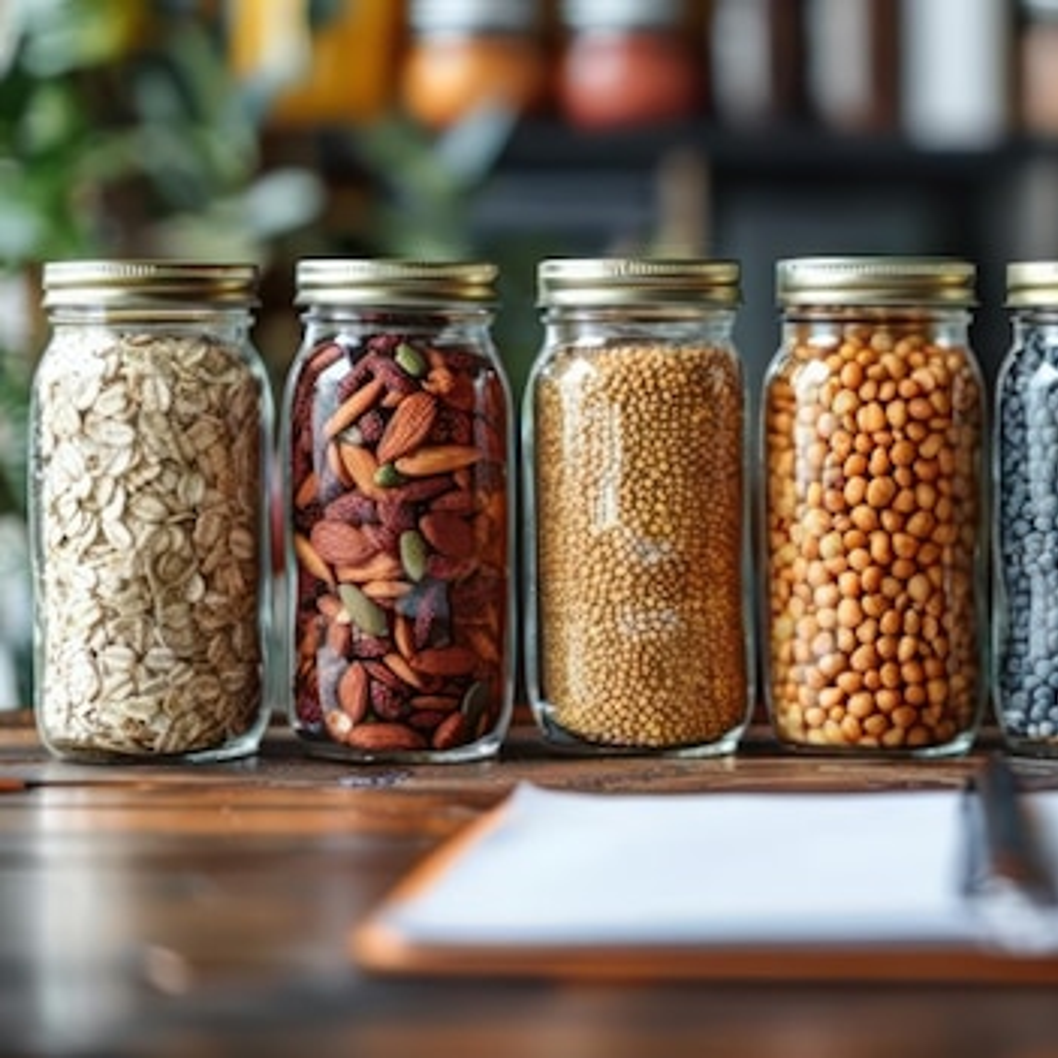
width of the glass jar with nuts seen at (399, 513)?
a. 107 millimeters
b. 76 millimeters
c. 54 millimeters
b.
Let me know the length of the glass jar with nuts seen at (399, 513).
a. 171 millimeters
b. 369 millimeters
a.
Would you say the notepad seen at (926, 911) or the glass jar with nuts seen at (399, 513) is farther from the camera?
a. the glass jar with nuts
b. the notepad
a.
